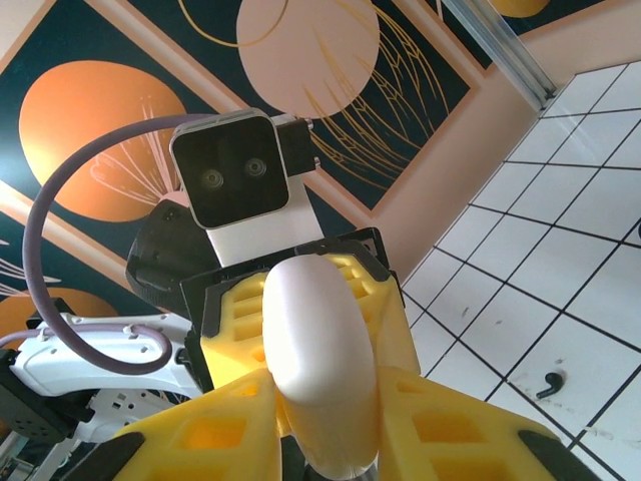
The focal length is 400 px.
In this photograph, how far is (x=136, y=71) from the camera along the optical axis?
0.64m

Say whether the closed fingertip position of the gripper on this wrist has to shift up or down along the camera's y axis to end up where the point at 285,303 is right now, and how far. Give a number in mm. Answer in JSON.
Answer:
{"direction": "up", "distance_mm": 21}

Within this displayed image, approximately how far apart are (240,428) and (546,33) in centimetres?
83.3

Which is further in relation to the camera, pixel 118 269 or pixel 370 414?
pixel 118 269

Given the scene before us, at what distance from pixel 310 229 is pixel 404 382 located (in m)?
0.12

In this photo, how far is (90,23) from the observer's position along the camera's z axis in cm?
61.1

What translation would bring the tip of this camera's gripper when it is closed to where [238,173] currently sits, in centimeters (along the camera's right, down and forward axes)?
(-3.5, -6.3, 6.8)

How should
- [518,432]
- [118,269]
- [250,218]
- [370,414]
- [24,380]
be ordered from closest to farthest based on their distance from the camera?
[518,432], [370,414], [250,218], [24,380], [118,269]

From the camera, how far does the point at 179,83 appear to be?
65.7 centimetres

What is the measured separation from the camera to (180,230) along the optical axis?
24.4 cm

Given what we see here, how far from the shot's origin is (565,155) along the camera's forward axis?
59.6 centimetres

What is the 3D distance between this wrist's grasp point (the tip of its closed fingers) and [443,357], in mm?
499

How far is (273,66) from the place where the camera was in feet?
2.25

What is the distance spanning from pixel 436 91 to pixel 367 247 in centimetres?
66.4

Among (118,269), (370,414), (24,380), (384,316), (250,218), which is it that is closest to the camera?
(370,414)

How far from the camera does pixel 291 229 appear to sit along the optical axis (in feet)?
0.60

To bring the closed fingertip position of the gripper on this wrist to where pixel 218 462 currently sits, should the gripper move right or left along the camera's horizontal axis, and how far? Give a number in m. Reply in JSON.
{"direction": "left", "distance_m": 0.017}

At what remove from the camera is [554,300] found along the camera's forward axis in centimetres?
45.9

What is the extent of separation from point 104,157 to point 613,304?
738mm

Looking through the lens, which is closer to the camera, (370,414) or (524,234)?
(370,414)

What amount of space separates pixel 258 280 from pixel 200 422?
0.270ft

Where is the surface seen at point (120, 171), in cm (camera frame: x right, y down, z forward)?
(-33.8, -12.3, 66.6)

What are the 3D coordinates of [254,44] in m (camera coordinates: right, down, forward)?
(-0.111, -0.341, 0.670)

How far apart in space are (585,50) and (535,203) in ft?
0.97

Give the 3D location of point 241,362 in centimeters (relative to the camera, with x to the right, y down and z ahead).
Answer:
(-2.1, 3.2, 10.6)

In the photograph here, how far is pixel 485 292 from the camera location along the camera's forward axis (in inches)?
21.89

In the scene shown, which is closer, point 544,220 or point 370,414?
point 370,414
